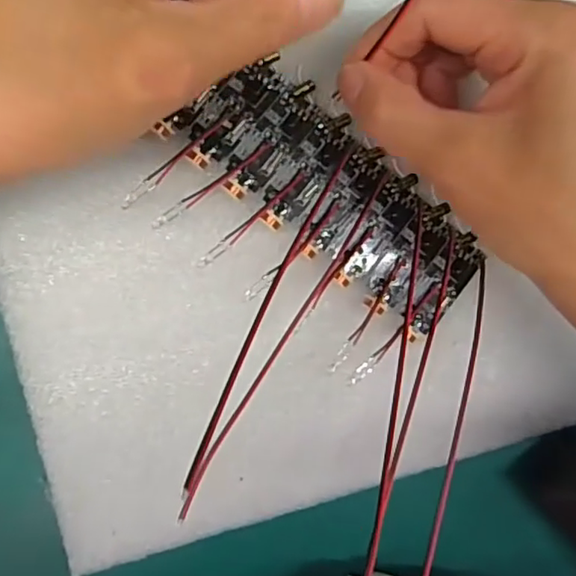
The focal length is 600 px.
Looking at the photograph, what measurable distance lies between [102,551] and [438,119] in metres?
0.180

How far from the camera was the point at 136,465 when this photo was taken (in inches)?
8.40

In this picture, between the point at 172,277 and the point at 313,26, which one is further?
the point at 172,277

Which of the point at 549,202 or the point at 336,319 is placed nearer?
the point at 549,202

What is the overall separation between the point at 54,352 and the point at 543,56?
0.171m

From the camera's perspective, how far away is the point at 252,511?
221mm

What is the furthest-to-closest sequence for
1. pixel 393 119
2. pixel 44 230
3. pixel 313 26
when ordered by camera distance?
1. pixel 44 230
2. pixel 393 119
3. pixel 313 26

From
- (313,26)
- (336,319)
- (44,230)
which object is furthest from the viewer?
(336,319)

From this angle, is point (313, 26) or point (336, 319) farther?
point (336, 319)

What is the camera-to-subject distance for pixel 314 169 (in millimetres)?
201

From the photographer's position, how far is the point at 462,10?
0.493ft

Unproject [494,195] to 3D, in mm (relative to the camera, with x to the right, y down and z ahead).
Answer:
(54, -25, 155)

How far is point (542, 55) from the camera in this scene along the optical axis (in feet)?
0.471

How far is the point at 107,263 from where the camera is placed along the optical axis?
0.652 feet

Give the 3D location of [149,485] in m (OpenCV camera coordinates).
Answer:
(-0.048, 0.066, 0.215)

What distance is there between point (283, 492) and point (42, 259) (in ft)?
0.380

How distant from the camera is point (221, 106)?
0.192m

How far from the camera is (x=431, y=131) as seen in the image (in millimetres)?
159

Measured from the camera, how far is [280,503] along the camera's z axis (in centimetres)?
22.2

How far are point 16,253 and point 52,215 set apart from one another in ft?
0.054

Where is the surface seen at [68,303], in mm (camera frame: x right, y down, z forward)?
(-73, 4, 199)

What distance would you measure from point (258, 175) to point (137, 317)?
2.46 inches
